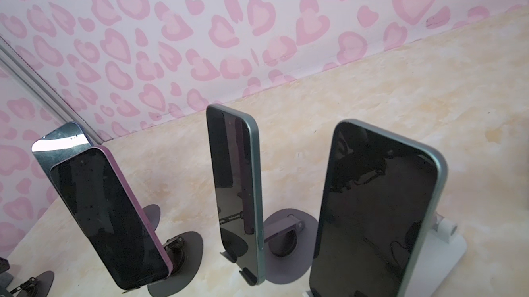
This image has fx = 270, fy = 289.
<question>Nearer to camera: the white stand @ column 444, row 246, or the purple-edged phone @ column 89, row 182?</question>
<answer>The white stand sits closer.</answer>
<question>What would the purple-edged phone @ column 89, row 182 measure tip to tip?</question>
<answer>It's about 0.145m long.</answer>
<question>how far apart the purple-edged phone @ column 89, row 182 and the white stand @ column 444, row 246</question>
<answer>About 0.331m.</answer>
